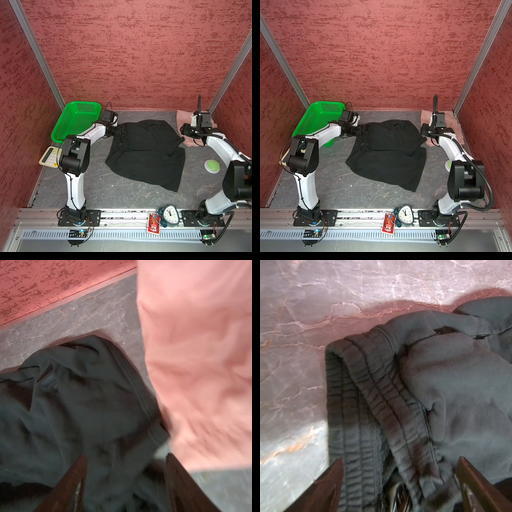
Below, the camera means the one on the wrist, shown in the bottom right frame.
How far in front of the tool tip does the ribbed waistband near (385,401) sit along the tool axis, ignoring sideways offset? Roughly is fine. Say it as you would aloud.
five centimetres
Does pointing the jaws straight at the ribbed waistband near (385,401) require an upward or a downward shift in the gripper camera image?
up
